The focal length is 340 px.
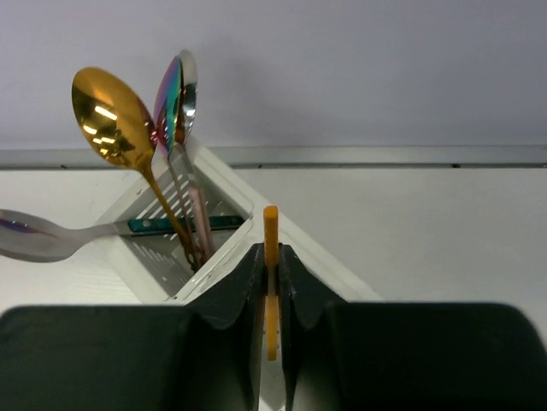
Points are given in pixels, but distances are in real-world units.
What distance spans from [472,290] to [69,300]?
410 mm

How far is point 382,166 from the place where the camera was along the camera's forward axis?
0.372 m

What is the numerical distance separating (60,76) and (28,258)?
0.199 metres

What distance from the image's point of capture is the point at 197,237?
0.277 metres

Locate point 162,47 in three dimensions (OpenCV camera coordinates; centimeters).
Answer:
(-8.6, -12.5, 26.8)

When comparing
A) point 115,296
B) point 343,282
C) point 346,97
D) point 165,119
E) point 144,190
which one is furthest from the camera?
point 115,296

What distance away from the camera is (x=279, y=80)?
29.7cm

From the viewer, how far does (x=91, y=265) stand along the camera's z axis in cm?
37.1

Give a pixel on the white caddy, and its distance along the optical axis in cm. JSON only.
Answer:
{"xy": [226, 183], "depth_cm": 23.8}

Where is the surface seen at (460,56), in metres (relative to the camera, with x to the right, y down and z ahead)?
(0.147, -0.114, 0.258)

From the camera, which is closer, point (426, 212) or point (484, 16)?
point (484, 16)

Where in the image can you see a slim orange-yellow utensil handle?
[271,224]

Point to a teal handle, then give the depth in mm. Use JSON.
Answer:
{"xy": [154, 226], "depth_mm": 256}

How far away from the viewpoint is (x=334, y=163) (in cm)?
38.3

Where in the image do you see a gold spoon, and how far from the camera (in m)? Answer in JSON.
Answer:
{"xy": [112, 120], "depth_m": 0.213}

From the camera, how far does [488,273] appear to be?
1.038ft

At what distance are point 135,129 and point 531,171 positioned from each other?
378 millimetres

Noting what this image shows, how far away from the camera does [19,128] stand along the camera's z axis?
0.400 meters

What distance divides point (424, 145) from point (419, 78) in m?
0.114

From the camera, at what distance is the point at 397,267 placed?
0.329 m

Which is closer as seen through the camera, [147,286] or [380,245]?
[147,286]

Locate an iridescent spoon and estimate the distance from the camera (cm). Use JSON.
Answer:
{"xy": [173, 95], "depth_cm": 22.0}
